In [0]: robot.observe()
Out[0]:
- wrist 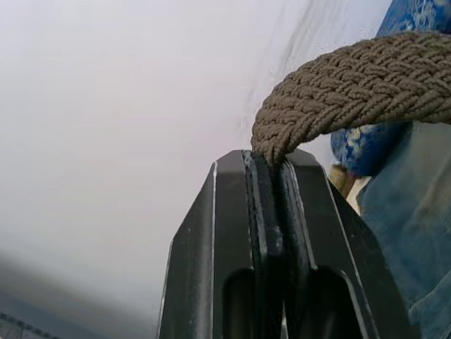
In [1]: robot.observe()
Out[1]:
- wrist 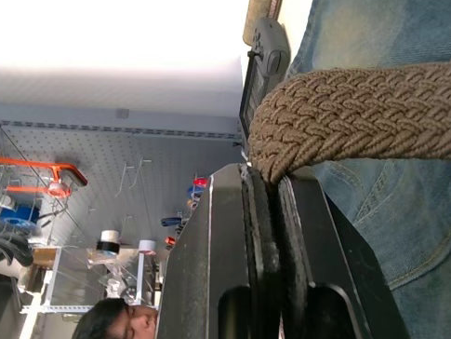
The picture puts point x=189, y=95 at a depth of ninety-six centimetres.
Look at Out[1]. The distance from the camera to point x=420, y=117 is eight centimetres.
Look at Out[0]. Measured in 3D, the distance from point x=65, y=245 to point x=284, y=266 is ninety-five centimetres.
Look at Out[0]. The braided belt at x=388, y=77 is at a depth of eight centimetres.
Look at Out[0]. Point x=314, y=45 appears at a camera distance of sixty-three centimetres.
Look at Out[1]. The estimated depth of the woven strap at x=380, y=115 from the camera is eight centimetres.
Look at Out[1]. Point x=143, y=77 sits eighty-nine centimetres from the camera.
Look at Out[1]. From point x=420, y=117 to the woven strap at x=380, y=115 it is one centimetre.
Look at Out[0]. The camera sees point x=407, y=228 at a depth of thirty-five centimetres.
